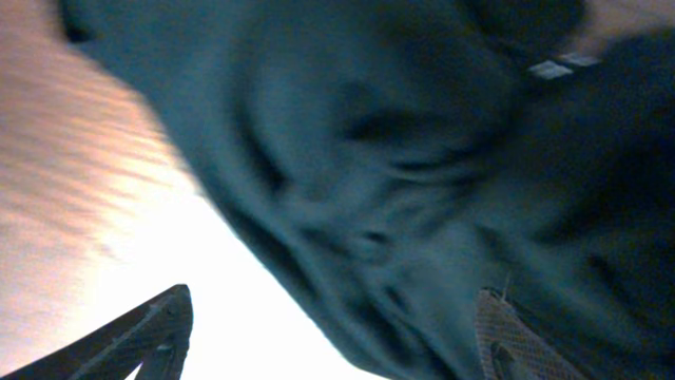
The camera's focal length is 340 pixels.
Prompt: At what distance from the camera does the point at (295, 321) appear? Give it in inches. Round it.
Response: Roughly 9 in from the viewpoint.

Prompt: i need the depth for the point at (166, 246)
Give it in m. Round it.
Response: Around 0.23 m.

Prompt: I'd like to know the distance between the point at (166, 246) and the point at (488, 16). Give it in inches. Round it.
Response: They're about 10 in apart.

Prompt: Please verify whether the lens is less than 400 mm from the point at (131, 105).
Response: yes

